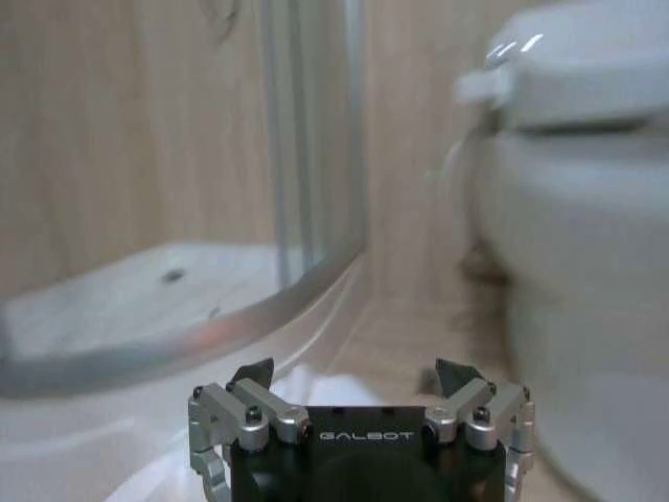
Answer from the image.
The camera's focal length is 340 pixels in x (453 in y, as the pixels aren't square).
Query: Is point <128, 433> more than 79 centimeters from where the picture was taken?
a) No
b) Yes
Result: a)
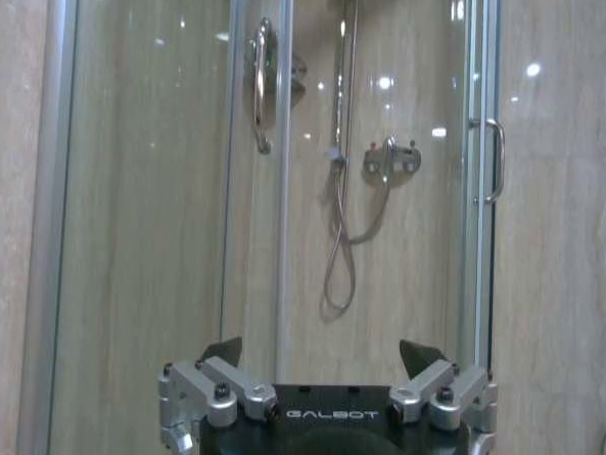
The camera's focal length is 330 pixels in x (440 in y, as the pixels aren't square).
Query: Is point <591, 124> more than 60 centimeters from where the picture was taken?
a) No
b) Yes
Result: b)
